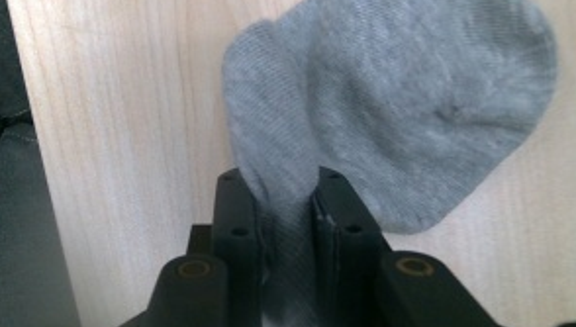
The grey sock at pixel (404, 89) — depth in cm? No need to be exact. Somewhere near 11 centimeters.
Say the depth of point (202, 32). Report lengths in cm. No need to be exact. About 14 centimeters from the camera.
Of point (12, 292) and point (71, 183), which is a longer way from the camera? point (12, 292)
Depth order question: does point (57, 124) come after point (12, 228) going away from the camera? nope
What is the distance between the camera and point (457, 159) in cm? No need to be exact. It's about 12 centimeters away.
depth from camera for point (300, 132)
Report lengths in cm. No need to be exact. 10 centimeters from the camera.
